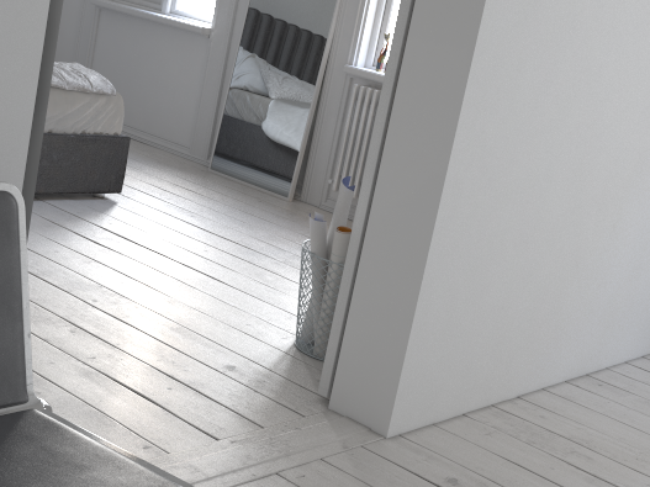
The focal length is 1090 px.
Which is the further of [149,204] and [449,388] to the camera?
[149,204]

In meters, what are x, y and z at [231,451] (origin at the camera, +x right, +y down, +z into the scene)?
(-0.24, 0.54, 2.84)

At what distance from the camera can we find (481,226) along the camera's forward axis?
10.5 ft

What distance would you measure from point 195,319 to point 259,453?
105 centimetres

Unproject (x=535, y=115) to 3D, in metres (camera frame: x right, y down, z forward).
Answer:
(0.63, -0.38, 3.24)

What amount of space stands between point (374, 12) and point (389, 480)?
3651mm

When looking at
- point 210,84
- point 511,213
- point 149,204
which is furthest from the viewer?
point 210,84

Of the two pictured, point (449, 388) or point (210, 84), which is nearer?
point (449, 388)

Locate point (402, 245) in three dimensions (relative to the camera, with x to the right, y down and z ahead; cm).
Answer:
(22, 1, 307)

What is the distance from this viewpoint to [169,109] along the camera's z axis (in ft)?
22.9

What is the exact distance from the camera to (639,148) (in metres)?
3.89

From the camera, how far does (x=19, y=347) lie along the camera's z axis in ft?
5.96

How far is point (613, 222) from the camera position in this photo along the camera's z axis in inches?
154

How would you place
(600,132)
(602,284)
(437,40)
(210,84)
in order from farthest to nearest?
(210,84) > (602,284) > (600,132) > (437,40)

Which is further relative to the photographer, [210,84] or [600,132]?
[210,84]

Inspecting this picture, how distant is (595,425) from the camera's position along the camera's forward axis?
11.8 ft

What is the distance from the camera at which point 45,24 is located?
6.16ft

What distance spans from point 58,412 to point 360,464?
0.80 metres

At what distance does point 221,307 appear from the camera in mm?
4038

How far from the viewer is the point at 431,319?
3136mm

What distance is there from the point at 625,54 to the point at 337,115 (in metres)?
2.68

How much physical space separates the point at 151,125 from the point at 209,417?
4.33 m

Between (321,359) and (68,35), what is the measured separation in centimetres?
467
